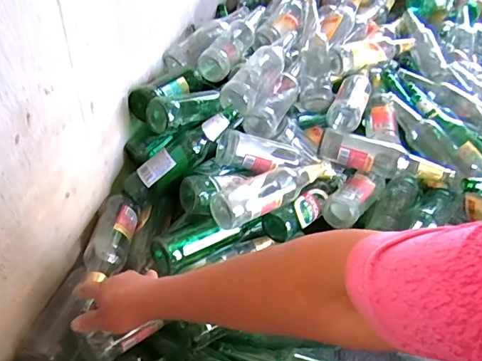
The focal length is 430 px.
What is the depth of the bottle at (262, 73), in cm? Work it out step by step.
Opposite edges: (294, 30), (225, 108)
Actual size: about 22.0 cm
Size in the image = sqrt((294 - 225)^2 + (108 - 30)^2) = 104 px
Depth = focal length * actual size / size in the image = 430 * 22.0 / 104 = 91.0 cm
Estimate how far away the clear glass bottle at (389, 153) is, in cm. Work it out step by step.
Opposite edges: (319, 145), (460, 179)
Actual size: about 29.6 cm
Size in the image = sqrt((460 - 319)^2 + (179 - 145)^2) = 145 px
Depth = focal length * actual size / size in the image = 430 * 29.6 / 145 = 87.8 cm
